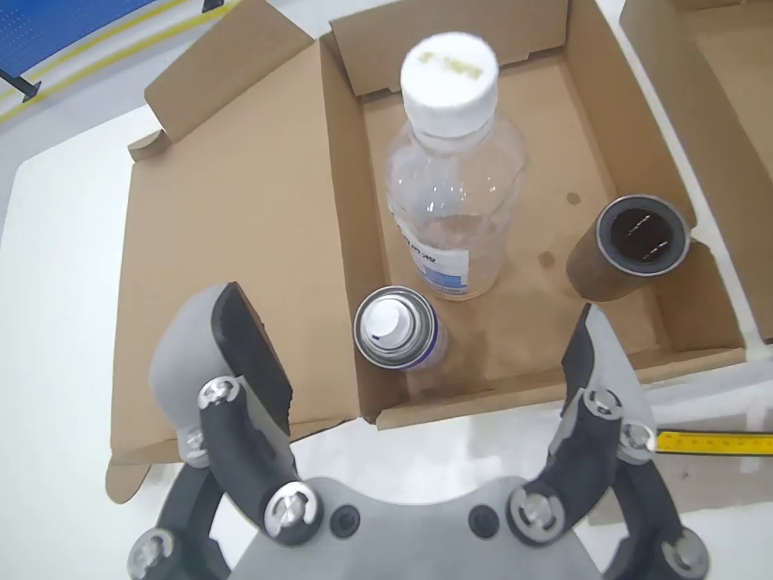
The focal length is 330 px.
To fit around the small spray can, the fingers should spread 4.5 centimeters.
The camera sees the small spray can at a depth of 15.6 centimeters.
